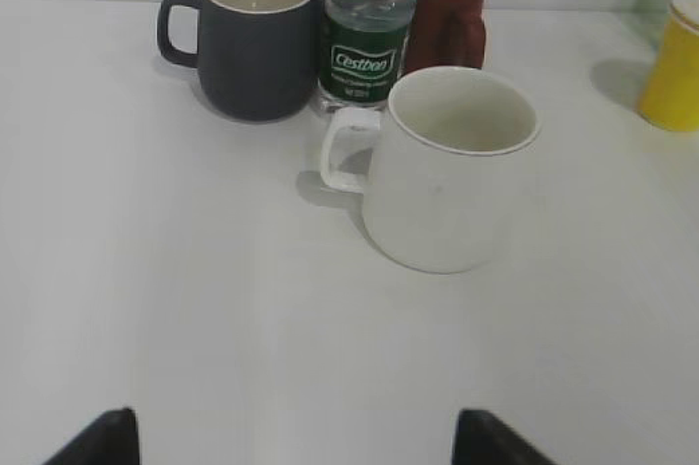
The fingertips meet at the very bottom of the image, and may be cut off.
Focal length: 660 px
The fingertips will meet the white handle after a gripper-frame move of 36 millimetres right, 23 millimetres up and 287 millimetres forward.
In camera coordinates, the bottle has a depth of 419 millimetres.
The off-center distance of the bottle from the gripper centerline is 52 millimetres right.
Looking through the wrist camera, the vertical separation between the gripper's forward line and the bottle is 79 millimetres up.
